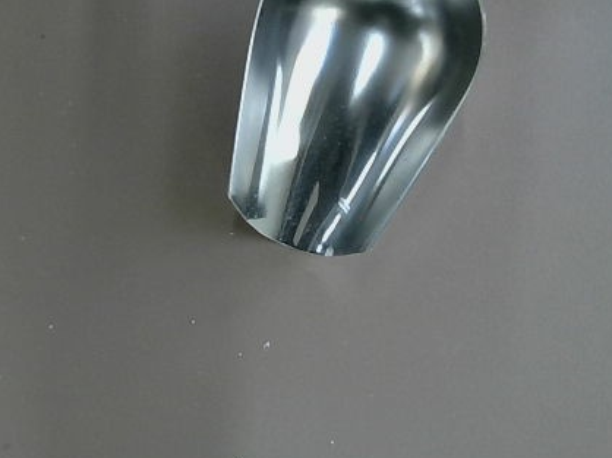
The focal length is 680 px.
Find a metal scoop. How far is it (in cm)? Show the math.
Pixel: (355, 128)
Edges: (255, 15), (478, 63)
Span in pixels = sqrt((478 - 255)^2 + (63 - 15)^2) = 228 px
Real span: about 9.9 cm
Distance = focal length * real span / span in pixels = 680 * 9.9 / 228 = 29.5 cm
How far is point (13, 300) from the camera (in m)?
0.321
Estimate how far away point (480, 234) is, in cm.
32.5
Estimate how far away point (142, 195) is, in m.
0.325
